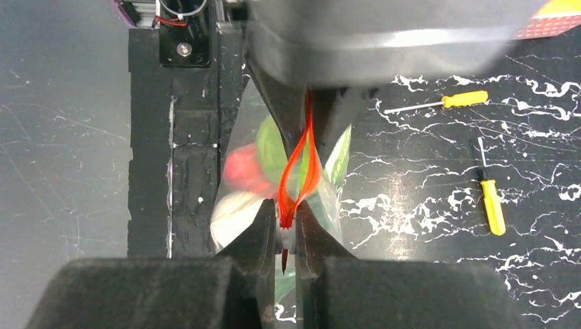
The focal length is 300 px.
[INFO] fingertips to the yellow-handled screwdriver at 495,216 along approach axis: 14 centimeters
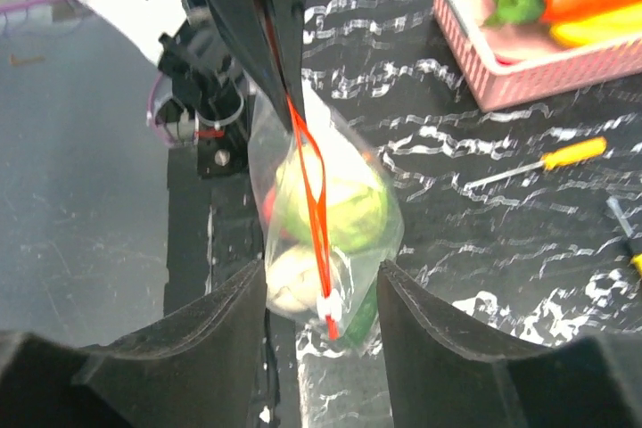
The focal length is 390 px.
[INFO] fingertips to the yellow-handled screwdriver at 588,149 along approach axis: 25 centimeters
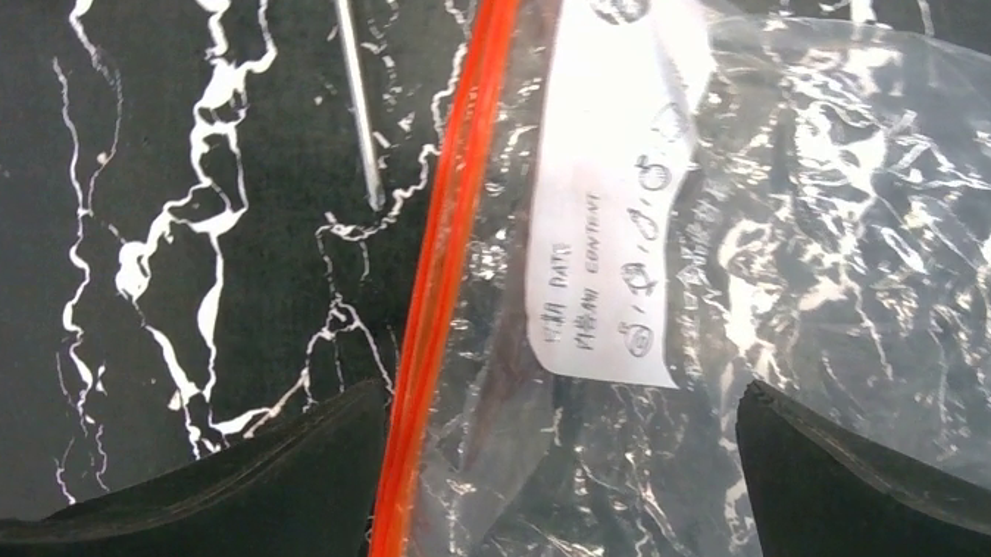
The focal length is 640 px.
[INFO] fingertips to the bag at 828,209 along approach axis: 10 centimeters
